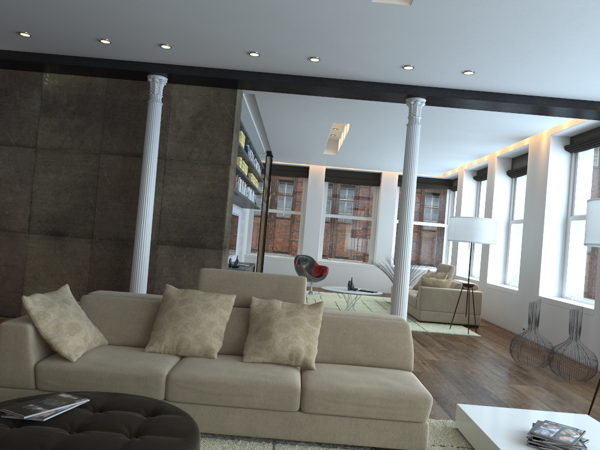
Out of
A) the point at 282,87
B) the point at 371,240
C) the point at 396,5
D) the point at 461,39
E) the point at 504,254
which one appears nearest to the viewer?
the point at 396,5

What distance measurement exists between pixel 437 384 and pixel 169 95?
14.2 ft

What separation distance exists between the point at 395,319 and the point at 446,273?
18.8 ft

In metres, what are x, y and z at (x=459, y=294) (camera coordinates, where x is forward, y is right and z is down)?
(8.37, 2.57, 1.12)

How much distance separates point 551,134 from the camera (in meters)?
7.51

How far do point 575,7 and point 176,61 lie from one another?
150 inches

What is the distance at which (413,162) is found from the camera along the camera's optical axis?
19.1 ft

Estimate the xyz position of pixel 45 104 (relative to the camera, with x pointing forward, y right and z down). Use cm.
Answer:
(612, -299, -143)

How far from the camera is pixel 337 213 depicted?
43.6 feet

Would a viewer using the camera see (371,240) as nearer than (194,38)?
No

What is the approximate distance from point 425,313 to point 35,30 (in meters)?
6.55

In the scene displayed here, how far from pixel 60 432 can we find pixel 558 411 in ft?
12.4

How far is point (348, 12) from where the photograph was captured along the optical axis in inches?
158

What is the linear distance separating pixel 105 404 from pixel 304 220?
1082 centimetres

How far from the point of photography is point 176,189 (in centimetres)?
611

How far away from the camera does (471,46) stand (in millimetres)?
4494

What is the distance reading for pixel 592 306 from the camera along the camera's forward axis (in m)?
6.49

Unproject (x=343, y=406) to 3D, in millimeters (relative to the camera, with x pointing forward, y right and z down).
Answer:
(3015, 253, 1052)

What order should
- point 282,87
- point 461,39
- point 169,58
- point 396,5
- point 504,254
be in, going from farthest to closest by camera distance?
point 504,254
point 282,87
point 169,58
point 461,39
point 396,5

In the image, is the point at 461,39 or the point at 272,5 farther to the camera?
the point at 461,39

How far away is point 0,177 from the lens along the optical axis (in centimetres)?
610

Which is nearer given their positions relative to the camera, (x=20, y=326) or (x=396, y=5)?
(x=20, y=326)

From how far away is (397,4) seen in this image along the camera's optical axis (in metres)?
3.83
